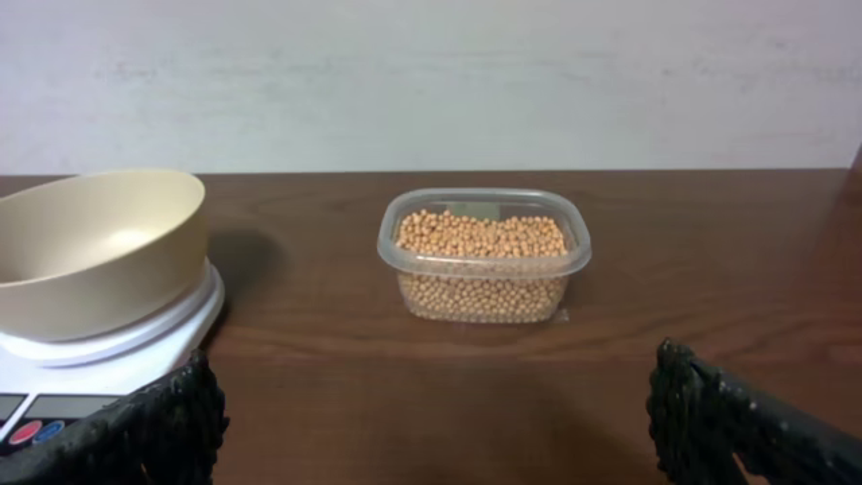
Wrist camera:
Work out how far left or right the scale near [63, 377] is from the claw. (Unit: centimeters)
Answer: 24.4 centimeters left
Tell me how much farther the gripper must advance to line up with the scale near [63, 377]. (Unit: centimeters)
Answer: Around 15.1 centimeters
After going 58 centimeters forward, am I still short of the bowl near [103, 233]?
Answer: No
How far is the bowl near [103, 233] displaced sideways from the gripper fingers? (Unit: centimeters)
Answer: 28.3 centimeters left
